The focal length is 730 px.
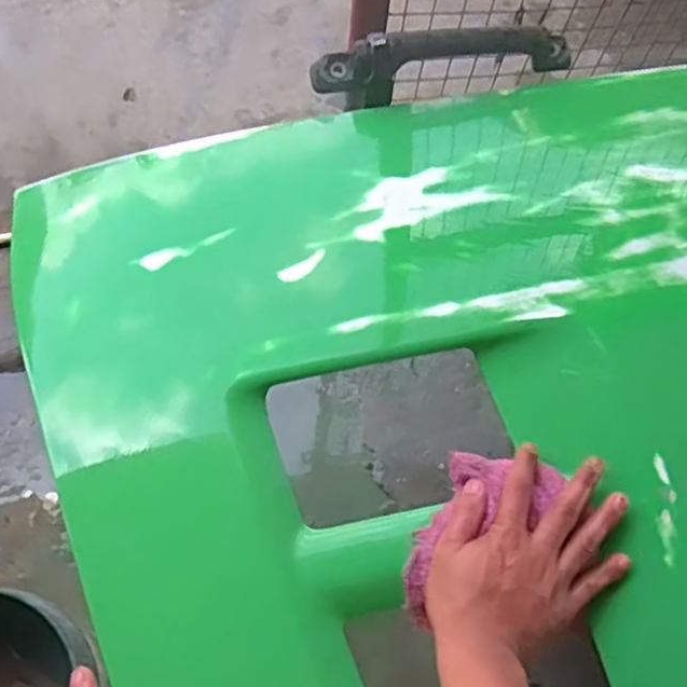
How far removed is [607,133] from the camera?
74.0 centimetres

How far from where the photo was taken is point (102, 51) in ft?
5.425

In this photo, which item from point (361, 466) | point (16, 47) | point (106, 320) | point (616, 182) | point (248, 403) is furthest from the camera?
point (16, 47)

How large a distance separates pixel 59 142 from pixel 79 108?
94mm

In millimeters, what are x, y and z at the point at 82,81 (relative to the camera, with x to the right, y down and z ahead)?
(-581, -583, 1617)

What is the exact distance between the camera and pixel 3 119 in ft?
5.156

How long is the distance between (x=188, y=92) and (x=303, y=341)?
1220 mm

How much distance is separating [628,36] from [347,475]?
0.930 meters

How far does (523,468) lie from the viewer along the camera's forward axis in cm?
55.3

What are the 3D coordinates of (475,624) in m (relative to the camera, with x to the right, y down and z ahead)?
(0.088, 0.188, 0.485)

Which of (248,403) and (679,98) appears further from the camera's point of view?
(679,98)

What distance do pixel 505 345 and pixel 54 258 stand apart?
26.92 inches

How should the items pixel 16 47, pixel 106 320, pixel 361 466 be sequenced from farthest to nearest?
pixel 16 47, pixel 361 466, pixel 106 320

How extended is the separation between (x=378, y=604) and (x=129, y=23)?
5.244 ft

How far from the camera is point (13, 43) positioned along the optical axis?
166.1cm

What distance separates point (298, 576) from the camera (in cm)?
53.7

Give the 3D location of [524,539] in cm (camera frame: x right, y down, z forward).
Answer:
(13.0, 14.1, 52.1)

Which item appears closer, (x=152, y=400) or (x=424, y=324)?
(x=424, y=324)

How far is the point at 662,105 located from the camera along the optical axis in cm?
75.7

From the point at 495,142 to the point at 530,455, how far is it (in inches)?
13.09

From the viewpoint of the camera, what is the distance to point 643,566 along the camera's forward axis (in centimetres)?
55.0

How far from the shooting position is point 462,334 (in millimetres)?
619

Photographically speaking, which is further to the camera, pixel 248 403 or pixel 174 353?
pixel 174 353
